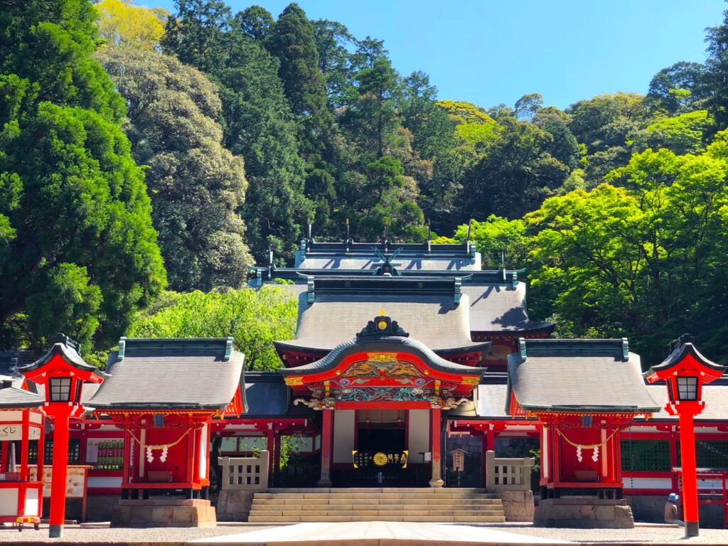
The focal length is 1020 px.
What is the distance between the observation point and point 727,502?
2480 cm

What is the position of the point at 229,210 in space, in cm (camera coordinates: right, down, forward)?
(-711, -334, 5431)

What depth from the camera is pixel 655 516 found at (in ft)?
87.9

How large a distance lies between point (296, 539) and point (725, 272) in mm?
27708

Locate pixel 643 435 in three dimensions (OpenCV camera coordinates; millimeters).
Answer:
(7416, 4317, 27203)

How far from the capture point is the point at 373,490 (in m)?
25.3

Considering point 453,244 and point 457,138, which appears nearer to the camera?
point 453,244

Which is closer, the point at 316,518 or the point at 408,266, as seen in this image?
the point at 316,518

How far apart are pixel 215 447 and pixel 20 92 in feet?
49.2

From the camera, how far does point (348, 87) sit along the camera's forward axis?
78375mm

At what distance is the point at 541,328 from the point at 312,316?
34.4 ft

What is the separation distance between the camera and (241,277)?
53.5m

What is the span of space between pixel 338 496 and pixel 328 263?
24.5 meters

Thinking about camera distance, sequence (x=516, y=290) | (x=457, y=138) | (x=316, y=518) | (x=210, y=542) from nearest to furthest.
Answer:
1. (x=210, y=542)
2. (x=316, y=518)
3. (x=516, y=290)
4. (x=457, y=138)

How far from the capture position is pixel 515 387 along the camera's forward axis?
24.8 meters

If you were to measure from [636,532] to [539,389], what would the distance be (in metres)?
4.35

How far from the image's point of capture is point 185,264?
173 ft

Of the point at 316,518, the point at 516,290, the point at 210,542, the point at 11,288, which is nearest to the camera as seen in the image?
the point at 210,542

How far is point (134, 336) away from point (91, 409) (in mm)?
10000

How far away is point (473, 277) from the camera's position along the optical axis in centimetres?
4284

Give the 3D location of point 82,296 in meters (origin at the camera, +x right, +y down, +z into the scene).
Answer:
(-9.08, 0.77, 33.06)

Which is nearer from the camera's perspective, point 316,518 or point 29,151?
point 316,518

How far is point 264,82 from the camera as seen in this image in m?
64.2
